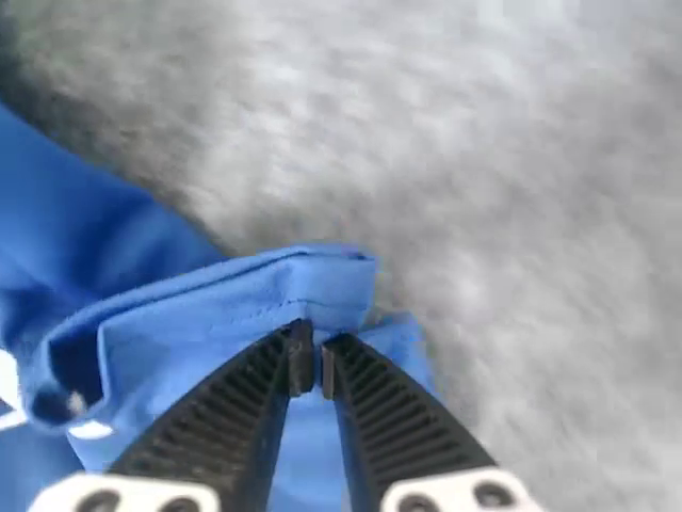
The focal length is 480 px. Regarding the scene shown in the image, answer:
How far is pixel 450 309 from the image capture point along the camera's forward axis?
0.169 meters

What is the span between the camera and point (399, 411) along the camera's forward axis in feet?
0.322

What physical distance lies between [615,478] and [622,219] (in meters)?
0.124

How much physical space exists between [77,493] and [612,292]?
162mm

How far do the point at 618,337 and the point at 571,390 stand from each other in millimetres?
28

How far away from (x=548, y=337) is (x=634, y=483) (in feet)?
0.310

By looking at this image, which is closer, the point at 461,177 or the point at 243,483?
the point at 243,483

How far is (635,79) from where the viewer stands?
13.4 centimetres

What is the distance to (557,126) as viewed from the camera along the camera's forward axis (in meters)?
0.140

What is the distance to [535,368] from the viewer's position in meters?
0.181

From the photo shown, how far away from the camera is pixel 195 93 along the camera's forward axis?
136mm

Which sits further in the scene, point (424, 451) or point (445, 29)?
point (445, 29)

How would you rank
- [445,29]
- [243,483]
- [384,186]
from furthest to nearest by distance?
[384,186] > [445,29] > [243,483]

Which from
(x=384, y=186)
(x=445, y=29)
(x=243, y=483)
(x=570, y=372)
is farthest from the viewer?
(x=570, y=372)

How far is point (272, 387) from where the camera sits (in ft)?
0.336

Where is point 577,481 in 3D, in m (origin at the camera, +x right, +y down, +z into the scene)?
(0.098, 0.097, 0.209)

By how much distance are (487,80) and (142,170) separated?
4.10 inches

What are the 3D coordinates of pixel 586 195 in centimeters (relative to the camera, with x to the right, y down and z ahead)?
(7.3, -1.9, 15.0)

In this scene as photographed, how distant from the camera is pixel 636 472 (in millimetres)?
207

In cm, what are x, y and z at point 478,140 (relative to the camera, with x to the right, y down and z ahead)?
(3.8, -3.4, 14.2)

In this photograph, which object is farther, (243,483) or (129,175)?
(129,175)

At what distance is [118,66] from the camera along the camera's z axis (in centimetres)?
13.2

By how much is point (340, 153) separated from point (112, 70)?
67mm
